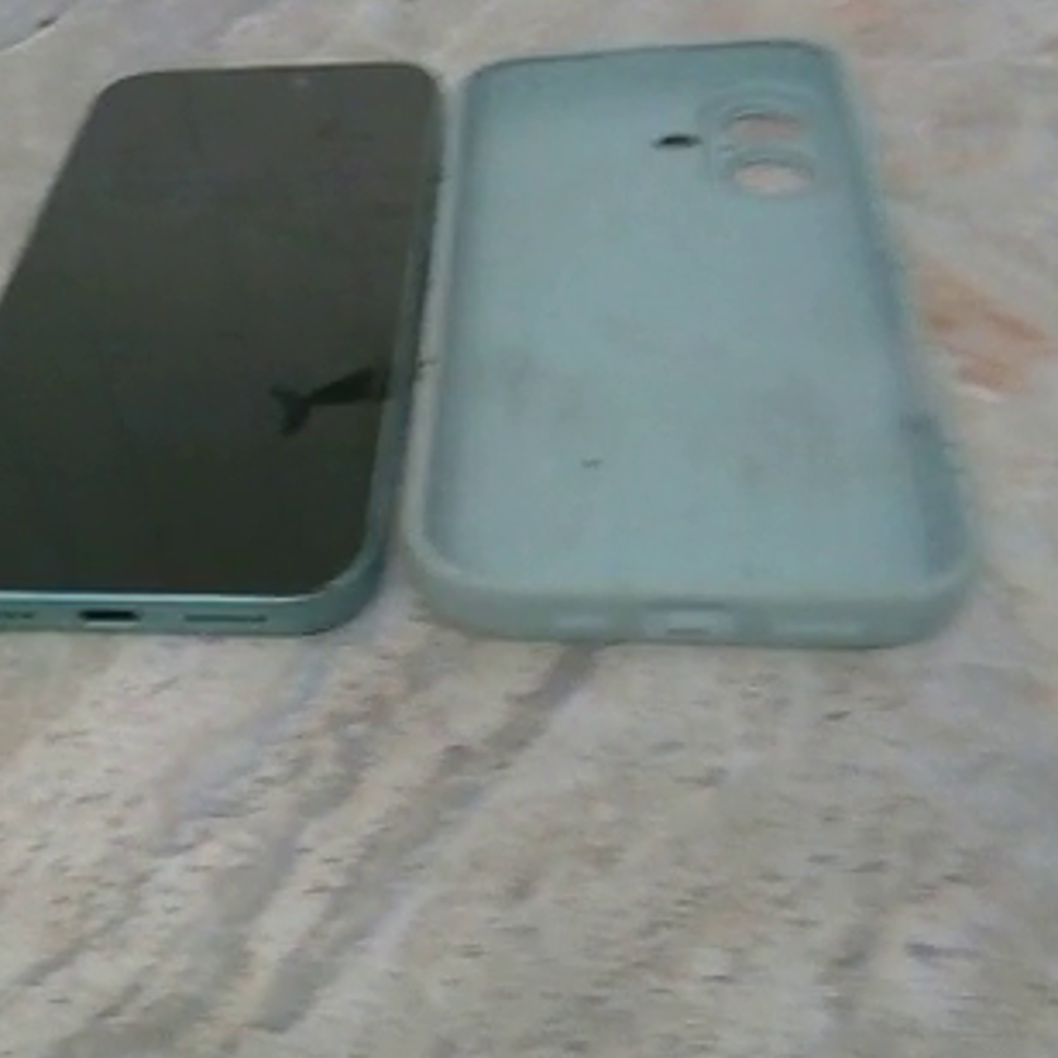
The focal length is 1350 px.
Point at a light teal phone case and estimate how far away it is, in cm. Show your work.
Location: (685, 441)
Edge pixels: (427, 343), (915, 343)
Span in pixels = 915 - 427 = 488 px
Real span ≈ 7.7 cm
Distance from the camera = focal length × real span / span in pixels = 1350 × 7.7 / 488 = 21.3 cm
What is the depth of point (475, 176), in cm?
25.8
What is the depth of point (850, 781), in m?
0.160
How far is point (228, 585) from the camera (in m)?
0.179
